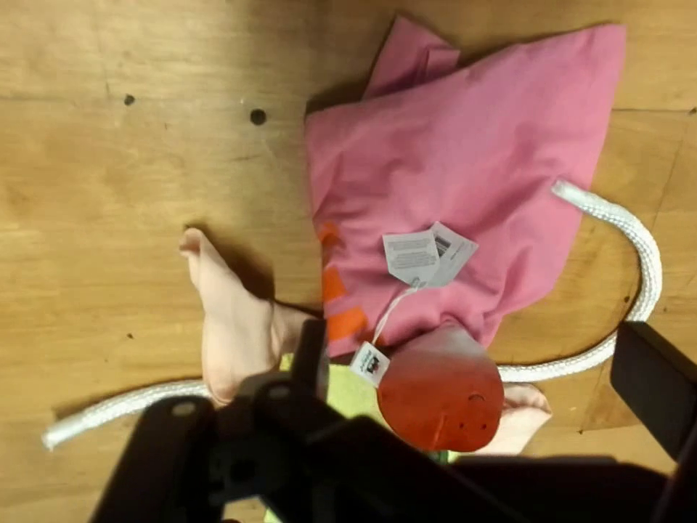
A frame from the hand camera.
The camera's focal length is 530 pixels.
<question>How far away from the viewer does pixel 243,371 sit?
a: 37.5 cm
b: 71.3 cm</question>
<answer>a: 37.5 cm</answer>
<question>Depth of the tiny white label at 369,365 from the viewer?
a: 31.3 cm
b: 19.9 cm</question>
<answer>a: 31.3 cm</answer>
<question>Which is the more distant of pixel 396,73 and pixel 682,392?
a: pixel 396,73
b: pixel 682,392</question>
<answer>a: pixel 396,73</answer>
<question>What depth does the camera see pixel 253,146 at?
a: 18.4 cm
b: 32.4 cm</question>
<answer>b: 32.4 cm</answer>
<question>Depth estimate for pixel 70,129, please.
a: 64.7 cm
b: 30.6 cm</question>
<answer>b: 30.6 cm</answer>
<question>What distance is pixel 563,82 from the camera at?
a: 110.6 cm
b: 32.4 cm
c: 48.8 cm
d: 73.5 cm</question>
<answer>b: 32.4 cm</answer>
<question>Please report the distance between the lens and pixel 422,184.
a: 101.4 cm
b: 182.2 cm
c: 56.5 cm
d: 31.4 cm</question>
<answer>d: 31.4 cm</answer>
